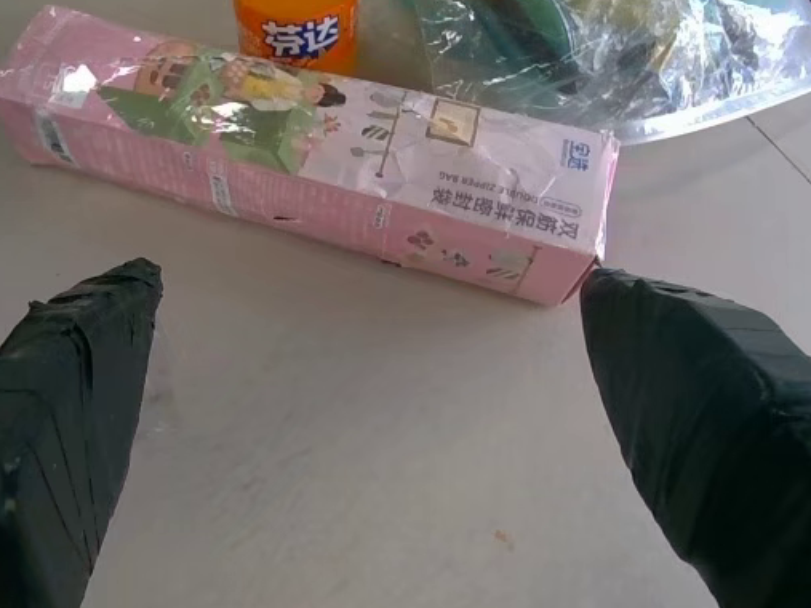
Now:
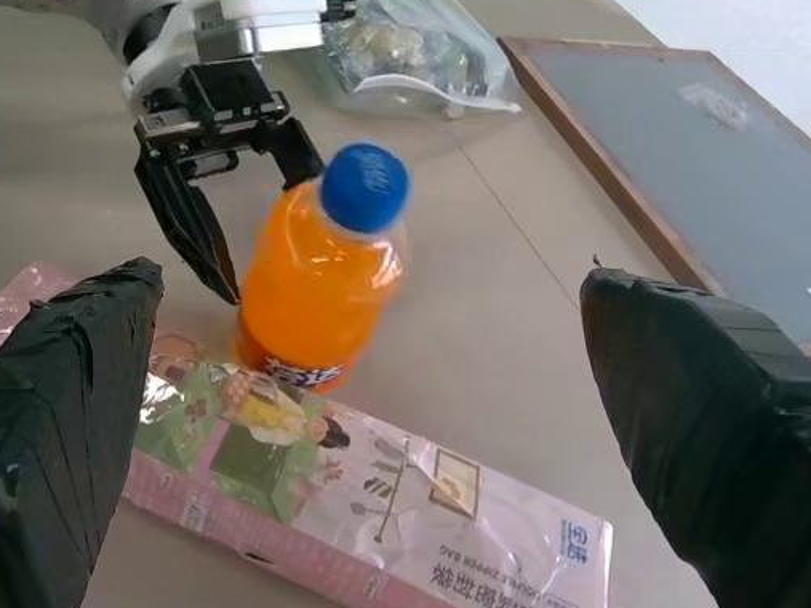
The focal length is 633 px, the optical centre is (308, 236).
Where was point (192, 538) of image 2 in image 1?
[227, 216]
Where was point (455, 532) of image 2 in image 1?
[452, 158]
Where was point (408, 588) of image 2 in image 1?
[411, 210]
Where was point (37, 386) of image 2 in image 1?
on the gripper
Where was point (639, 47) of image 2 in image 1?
out of view
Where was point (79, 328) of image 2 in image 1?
on the gripper
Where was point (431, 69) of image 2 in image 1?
out of view
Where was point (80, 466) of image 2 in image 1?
on the gripper
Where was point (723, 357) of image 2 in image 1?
on the gripper
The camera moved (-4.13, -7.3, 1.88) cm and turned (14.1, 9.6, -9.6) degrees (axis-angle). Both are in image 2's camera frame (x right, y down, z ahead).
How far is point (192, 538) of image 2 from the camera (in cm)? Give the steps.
Same point in image 1: (227, 216)
Lens distortion: small
With the camera's turn undone = (227, 216) rotated by (-14.1, -9.6, 9.6) degrees = (104, 352)
Disparity in y = 352 - 538 = -186 px
Pixels from centre = 352 - 236 = 116 px
Depth = (focal length * move down - pixels from centre * move ahead) / disparity = (633 * (-7.3) - 116 * 1.88) / (-186) = (-4620.9 - 218.08) / (-186) = -4838.98 / (-186) = 26.0 cm
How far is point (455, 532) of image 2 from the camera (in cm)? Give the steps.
Same point in image 1: (452, 158)
Lens distortion: small
With the camera's turn undone = (452, 158) rotated by (-14.1, -9.6, 9.6) degrees = (342, 330)
Disparity in y = 330 - 532 = -202 px
Pixels from centre = 330 - 236 = 94 px
Depth = (focal length * move down - pixels from centre * move ahead) / disparity = (633 * (-7.3) - 94 * 1.88) / (-202) = (-4620.9 - 176.72) / (-202) = -4797.62 / (-202) = 23.8 cm
